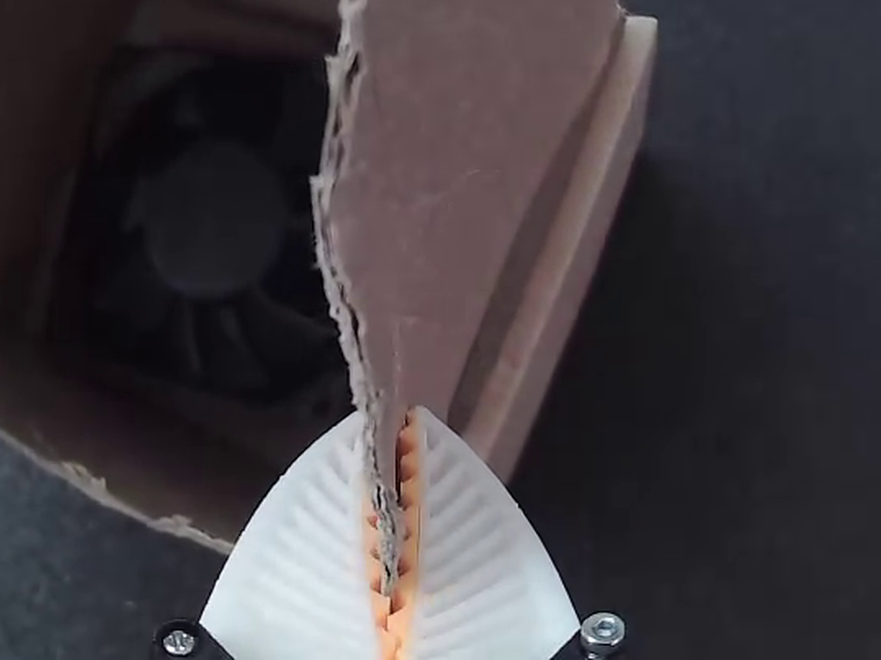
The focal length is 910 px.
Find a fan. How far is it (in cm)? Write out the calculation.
Pixel: (208, 299)
Opposite edges: (197, 69), (218, 394)
Apparent size = sqrt((218 - 197)**2 + (394 - 69)**2) = 326 px
Real size ~ 9.9 cm
Depth = focal length * real size / apparent size = 910 * 9.9 / 326 = 27.6 cm
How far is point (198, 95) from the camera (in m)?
0.266
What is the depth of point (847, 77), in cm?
22.8
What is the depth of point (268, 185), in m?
0.256
